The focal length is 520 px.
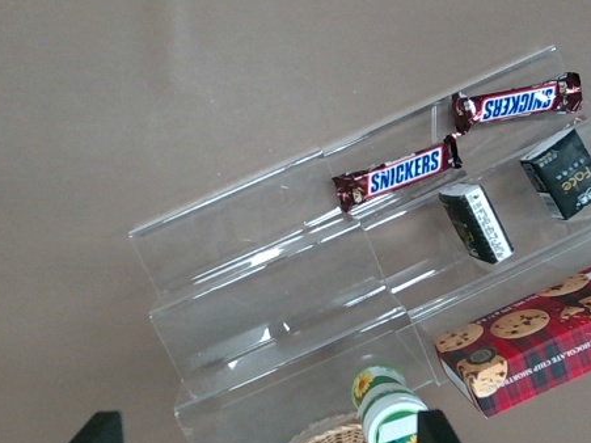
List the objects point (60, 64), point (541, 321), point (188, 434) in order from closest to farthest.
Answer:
point (541, 321)
point (188, 434)
point (60, 64)

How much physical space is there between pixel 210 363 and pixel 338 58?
1.186ft

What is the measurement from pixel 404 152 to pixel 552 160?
0.150 metres

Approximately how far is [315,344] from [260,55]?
1.012ft

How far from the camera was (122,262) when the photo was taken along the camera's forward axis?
1.877 ft

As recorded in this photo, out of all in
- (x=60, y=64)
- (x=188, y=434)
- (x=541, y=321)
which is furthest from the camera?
(x=60, y=64)

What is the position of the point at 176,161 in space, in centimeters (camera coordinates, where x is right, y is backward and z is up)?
(-12.8, -56.4, 6.4)

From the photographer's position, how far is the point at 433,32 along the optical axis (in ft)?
1.847

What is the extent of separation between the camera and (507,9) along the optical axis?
22.21 inches

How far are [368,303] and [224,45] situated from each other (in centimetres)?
30.8

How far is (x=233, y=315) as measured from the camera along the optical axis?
1.891 feet

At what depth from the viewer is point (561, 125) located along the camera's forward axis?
56.0 centimetres

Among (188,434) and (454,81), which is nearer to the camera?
(188,434)

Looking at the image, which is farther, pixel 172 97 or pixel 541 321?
pixel 172 97

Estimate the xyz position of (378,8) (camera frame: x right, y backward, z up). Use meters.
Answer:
(0.088, -0.559, 0.226)

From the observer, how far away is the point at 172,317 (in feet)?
1.815

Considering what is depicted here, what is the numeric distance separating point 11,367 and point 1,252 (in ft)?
0.419

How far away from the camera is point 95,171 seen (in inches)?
22.13

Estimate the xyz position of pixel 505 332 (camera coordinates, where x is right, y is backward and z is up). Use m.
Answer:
(0.178, -0.435, -0.094)

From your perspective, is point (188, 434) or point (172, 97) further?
point (172, 97)

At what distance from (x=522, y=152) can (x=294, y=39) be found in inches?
10.44

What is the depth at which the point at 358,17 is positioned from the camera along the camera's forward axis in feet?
1.835

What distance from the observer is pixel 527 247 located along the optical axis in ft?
1.875
